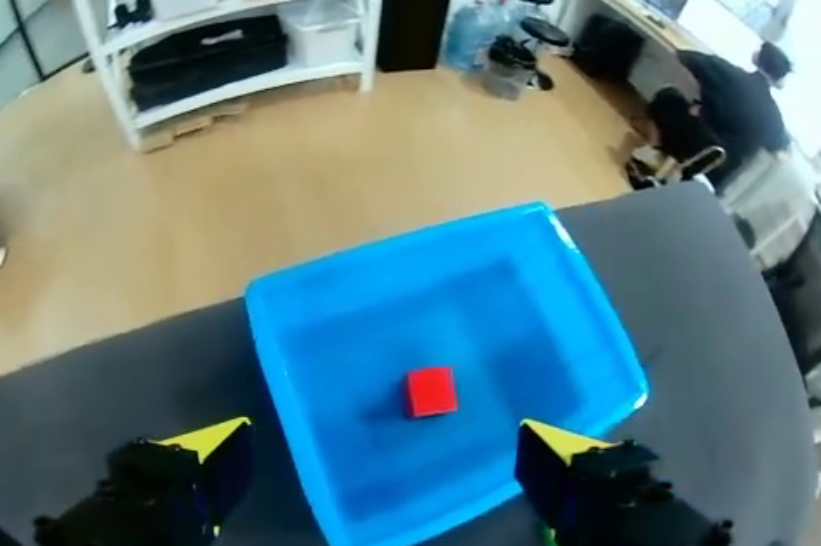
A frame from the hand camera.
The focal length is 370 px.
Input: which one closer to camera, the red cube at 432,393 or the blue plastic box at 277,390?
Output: The blue plastic box.
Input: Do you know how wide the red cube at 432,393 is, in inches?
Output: 1.2 in.
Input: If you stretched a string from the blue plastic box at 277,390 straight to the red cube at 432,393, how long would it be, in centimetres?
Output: 9.8 cm.
